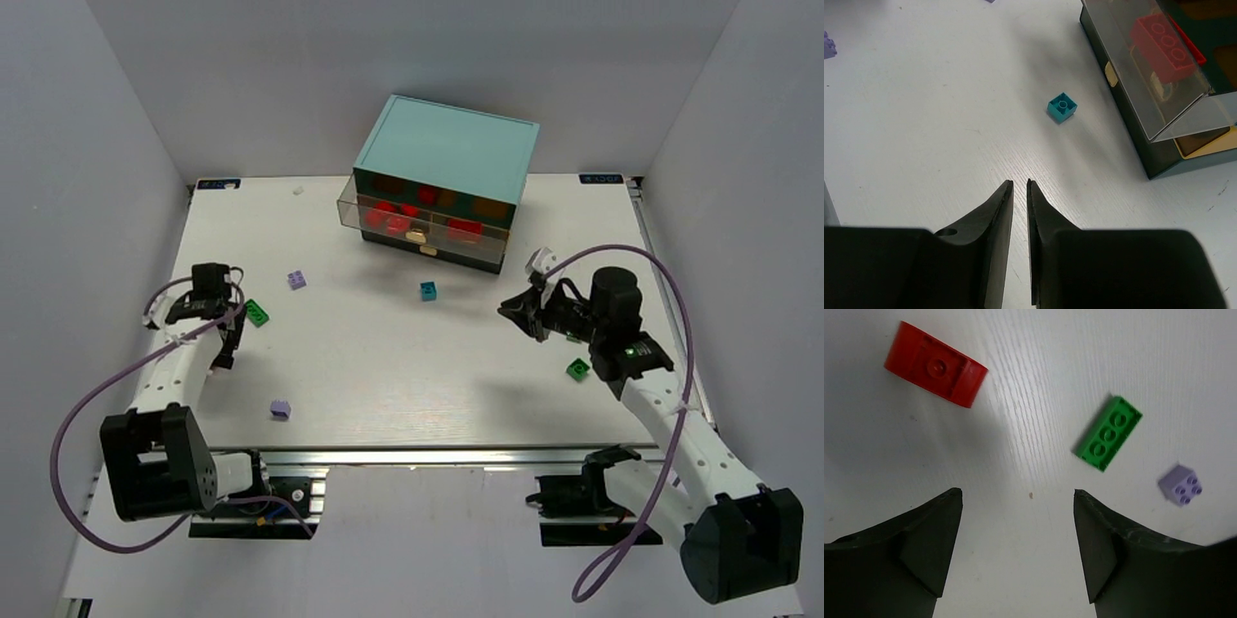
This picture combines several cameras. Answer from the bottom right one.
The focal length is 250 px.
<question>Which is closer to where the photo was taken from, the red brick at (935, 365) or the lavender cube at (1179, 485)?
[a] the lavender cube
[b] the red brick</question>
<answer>b</answer>
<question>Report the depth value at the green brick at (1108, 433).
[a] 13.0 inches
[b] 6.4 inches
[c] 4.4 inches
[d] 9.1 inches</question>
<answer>d</answer>
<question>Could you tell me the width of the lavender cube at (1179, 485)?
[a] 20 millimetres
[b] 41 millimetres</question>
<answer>b</answer>
